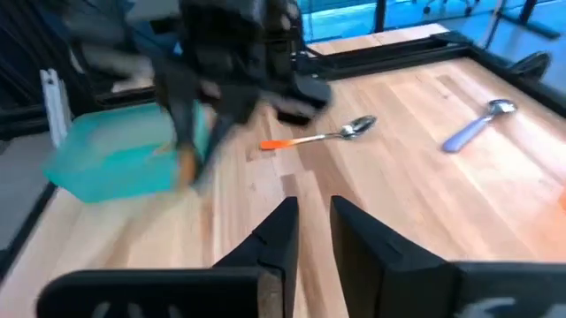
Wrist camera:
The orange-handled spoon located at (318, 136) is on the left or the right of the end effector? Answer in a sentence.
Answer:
The side of the gripper that the orange-handled spoon located at (318, 136) is on is the right.
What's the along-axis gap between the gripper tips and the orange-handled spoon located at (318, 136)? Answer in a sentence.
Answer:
Ignoring sideways offset, the orange-handled spoon located at (318, 136) is ahead of the fingertips along the approach axis by 317 mm.
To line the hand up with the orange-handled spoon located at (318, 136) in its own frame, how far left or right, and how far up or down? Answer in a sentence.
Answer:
Aligning the claw with the orange-handled spoon located at (318, 136) in the gripper's own frame takes 34 mm right and 64 mm down.
